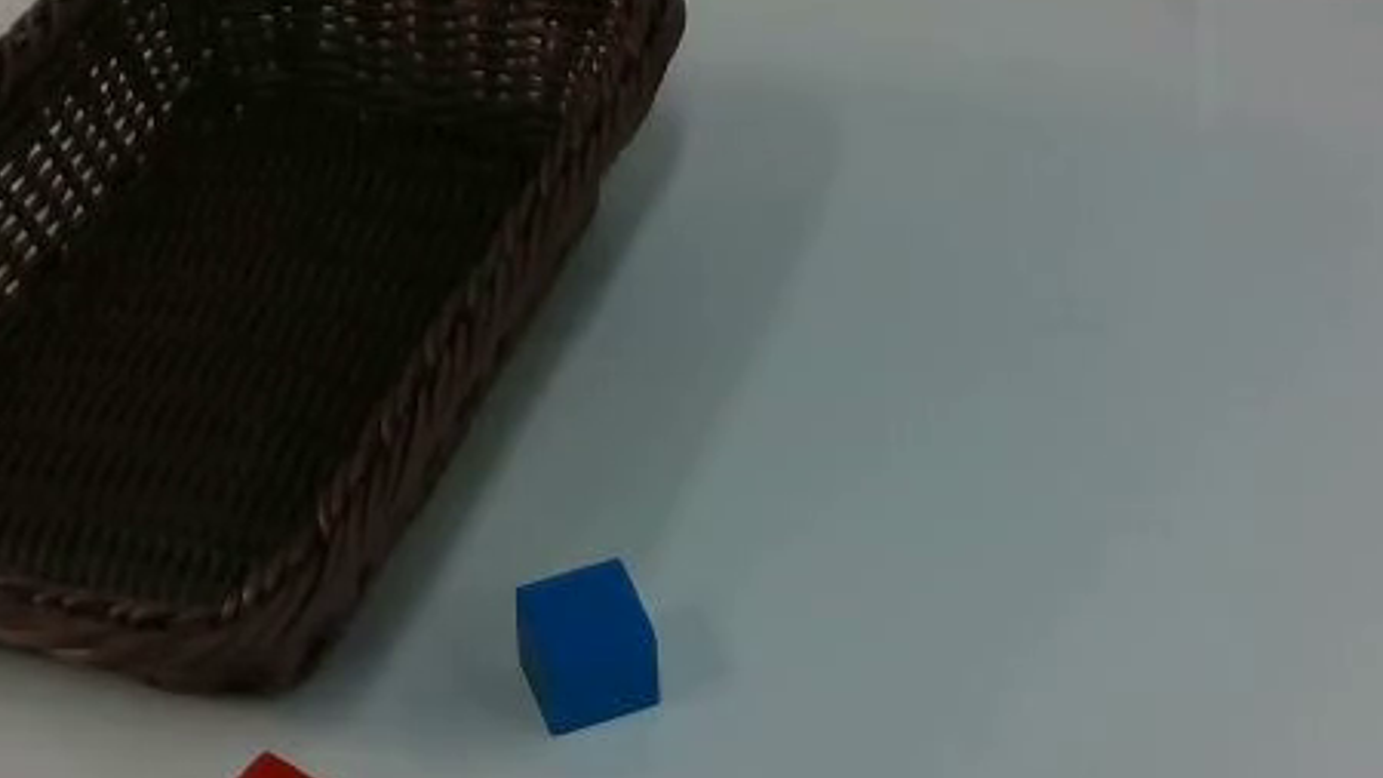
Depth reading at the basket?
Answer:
About 582 millimetres from the camera.
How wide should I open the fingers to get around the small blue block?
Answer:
Best guess: 37 millimetres.
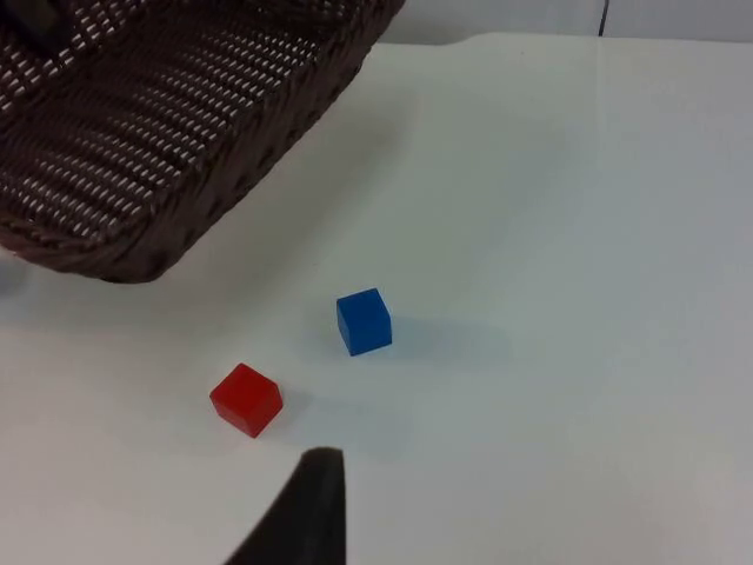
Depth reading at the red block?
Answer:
About 430 millimetres from the camera.
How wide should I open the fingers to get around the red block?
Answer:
Best guess: 39 millimetres.
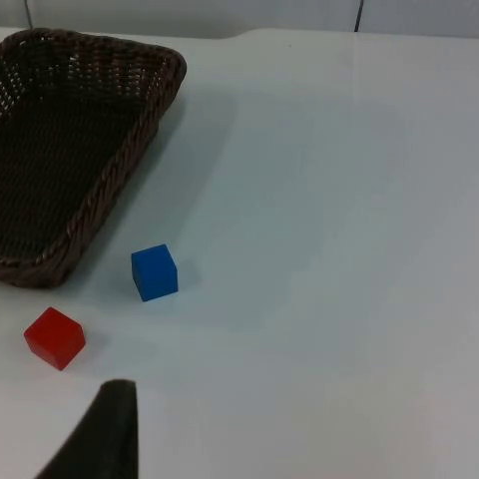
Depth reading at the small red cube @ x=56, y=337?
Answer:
About 431 millimetres from the camera.
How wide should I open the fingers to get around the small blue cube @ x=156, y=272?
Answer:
Best guess: 37 millimetres.
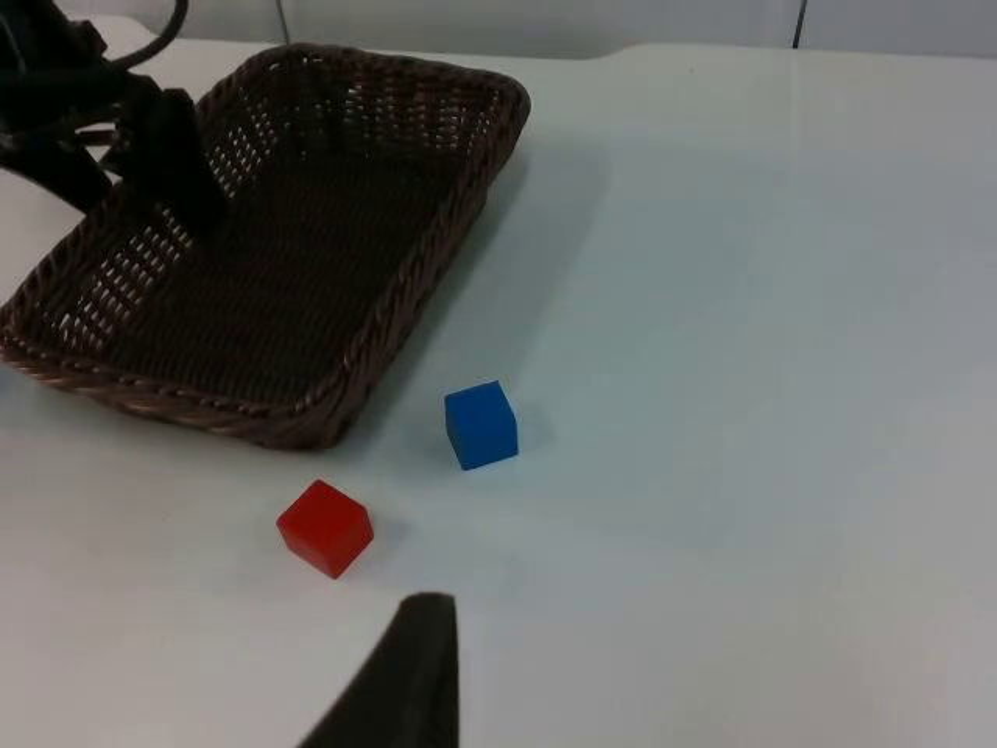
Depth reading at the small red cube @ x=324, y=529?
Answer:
About 430 millimetres from the camera.
